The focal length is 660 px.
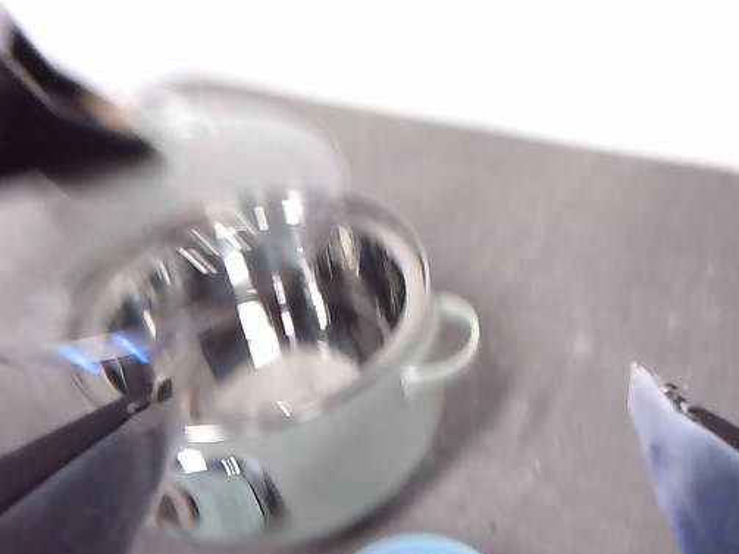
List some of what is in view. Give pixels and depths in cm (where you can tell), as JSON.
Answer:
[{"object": "lid", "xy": [107, 243]}, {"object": "steamer", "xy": [298, 360], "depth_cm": 55.6}]

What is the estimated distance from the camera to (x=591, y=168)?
761mm

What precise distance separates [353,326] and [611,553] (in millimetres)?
247

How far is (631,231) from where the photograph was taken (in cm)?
66.5

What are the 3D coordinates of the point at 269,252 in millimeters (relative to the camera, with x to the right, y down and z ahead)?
(-79, -20, 529)

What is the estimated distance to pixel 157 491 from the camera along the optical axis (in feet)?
0.383

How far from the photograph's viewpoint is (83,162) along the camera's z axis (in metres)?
0.350

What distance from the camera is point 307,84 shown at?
0.979m

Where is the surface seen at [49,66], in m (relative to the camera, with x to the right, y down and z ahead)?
(-0.162, -0.107, 0.347)

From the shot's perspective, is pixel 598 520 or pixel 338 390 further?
pixel 598 520

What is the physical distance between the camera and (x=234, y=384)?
0.546 m

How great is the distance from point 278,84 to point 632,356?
686 millimetres

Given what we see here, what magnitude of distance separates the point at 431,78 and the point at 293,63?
0.726 feet

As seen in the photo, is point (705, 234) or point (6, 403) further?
point (705, 234)

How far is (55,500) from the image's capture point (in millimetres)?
88

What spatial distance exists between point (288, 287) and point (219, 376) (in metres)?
0.090

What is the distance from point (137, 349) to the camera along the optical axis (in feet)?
1.605

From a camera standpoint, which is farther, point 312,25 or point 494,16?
point 312,25
